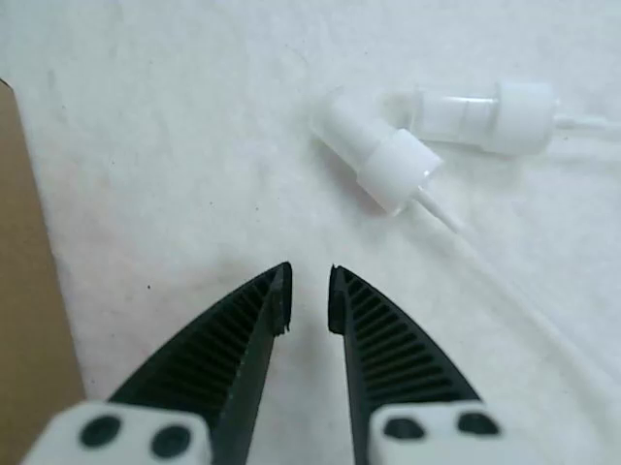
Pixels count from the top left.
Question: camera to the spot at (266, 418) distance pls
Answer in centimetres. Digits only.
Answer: 14.1

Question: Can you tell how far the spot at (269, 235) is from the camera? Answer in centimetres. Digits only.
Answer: 15.4

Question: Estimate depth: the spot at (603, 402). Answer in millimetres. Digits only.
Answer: 134

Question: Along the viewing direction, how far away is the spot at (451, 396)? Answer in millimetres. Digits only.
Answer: 85

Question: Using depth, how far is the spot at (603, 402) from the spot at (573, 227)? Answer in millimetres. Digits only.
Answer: 55

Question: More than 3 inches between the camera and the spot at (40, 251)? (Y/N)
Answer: Y.

